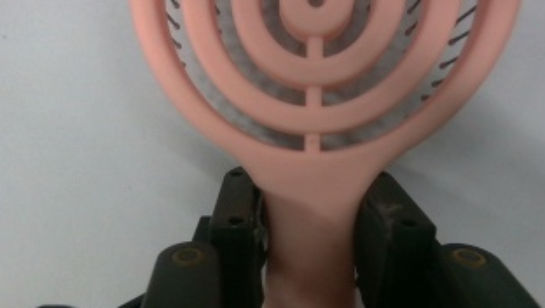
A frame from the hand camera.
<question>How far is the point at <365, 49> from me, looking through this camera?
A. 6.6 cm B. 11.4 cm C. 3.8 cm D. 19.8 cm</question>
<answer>A</answer>
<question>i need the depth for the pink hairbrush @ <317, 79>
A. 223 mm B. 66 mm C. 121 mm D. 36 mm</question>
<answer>B</answer>
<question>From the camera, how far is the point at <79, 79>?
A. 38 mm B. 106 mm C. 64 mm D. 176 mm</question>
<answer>B</answer>
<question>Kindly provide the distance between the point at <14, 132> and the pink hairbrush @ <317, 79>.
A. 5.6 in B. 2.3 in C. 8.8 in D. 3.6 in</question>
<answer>D</answer>
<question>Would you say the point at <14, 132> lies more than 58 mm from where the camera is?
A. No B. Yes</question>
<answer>B</answer>
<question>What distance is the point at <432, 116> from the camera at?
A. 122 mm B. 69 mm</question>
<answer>B</answer>
